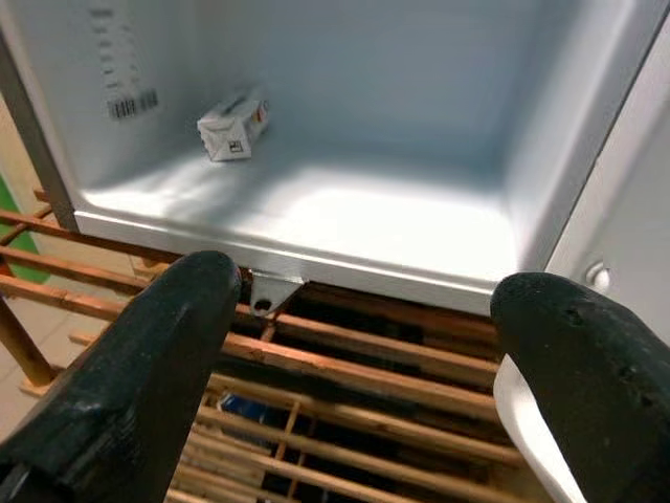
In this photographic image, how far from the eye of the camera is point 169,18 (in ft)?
1.295

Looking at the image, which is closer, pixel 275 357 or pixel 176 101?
pixel 275 357

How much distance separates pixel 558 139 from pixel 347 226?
0.152 metres

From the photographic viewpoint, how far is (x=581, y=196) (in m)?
0.203

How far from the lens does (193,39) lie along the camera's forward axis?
16.74 inches

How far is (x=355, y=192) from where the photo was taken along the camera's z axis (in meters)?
0.363

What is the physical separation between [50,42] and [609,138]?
0.350 metres

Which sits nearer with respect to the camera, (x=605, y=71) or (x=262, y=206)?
(x=605, y=71)

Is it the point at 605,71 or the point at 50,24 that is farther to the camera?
the point at 50,24

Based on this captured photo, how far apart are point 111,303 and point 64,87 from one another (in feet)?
0.533

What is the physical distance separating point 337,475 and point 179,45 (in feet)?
1.450

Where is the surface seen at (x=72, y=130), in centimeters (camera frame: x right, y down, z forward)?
(-20.2, -8.9, 32.1)

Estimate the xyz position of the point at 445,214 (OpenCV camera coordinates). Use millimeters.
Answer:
(87, -26, 337)

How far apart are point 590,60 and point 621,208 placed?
92 millimetres

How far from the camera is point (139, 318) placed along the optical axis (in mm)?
67

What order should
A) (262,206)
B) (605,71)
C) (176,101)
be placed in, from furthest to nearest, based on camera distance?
(176,101) → (262,206) → (605,71)

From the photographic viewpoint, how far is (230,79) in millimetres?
441

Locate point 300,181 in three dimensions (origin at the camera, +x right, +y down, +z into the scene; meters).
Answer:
(-0.031, -0.057, 0.372)

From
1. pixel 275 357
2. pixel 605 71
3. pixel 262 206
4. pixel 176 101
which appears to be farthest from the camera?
pixel 176 101

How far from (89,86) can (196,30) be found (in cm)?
14.0

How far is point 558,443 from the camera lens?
0.261 feet

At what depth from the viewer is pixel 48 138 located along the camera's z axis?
30.8cm

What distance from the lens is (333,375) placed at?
27.2 cm
